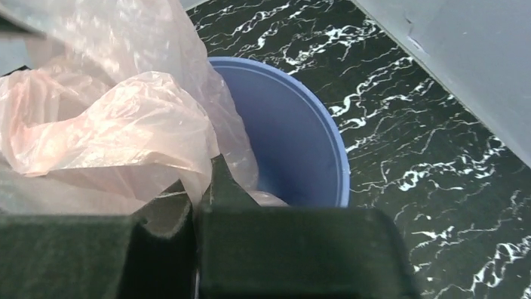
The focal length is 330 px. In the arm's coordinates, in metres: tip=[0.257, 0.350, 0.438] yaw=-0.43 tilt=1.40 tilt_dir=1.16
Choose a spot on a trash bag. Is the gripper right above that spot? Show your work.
Trash bag: pixel (87, 1)
Where the gripper would land: (247, 265)
Error right in the picture ≈ -0.058 m
Error up in the picture ≈ 0.077 m
Picture right, in the arm's axes = (cos(yaw), sin(yaw)) = (cos(-0.43), sin(-0.43)) = (0.909, -0.417)
Picture up, in the arm's axes = (-sin(yaw), cos(yaw)) = (0.417, 0.909)
Move = error right * picture right + error up * picture up = -0.058 * (0.909, -0.417) + 0.077 * (0.417, 0.909) = (-0.021, 0.094) m
Goal = tip + move = (0.257, 0.350) + (-0.021, 0.094) = (0.236, 0.444) m
Length of the move = sqrt((-0.021)^2 + 0.094^2) = 0.096 m
Lined up (within 0.02 m)? 0.096 >= 0.02, so no
